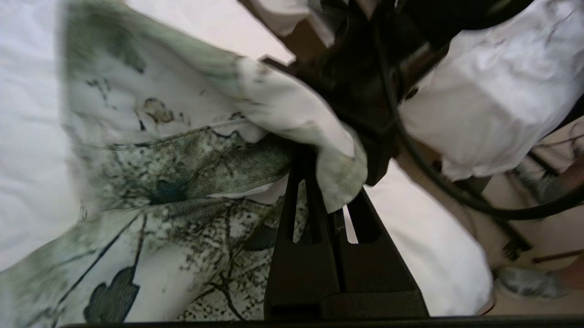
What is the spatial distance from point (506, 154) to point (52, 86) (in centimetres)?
104.8

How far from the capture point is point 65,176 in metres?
0.330

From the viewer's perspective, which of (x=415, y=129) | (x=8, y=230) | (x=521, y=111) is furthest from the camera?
(x=415, y=129)

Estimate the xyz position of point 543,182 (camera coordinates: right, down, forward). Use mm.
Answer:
(1168, 67, 1389)

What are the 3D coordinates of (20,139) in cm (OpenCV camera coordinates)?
(-31.6, -3.4, 34.1)

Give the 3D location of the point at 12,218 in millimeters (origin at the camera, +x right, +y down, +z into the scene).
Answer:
(-285, 51, 298)

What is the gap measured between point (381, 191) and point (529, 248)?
1218 millimetres

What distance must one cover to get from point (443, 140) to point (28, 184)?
986 millimetres

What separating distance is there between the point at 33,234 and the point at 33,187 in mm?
55

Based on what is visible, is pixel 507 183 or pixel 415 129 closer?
pixel 415 129

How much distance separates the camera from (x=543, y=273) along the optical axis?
112.4cm

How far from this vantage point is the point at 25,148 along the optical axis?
0.338 metres

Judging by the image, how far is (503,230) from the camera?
1316 millimetres

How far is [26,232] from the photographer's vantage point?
0.968 ft

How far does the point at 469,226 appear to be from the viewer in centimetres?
129.7

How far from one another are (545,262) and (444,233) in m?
1.185

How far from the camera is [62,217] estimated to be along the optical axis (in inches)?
12.33

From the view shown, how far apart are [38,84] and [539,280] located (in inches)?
60.59

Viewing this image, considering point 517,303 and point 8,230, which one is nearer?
point 8,230

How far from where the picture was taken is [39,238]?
0.295 m

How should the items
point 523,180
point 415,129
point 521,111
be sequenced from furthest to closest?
point 523,180
point 415,129
point 521,111

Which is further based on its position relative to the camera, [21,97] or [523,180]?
[523,180]

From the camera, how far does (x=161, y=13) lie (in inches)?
19.49
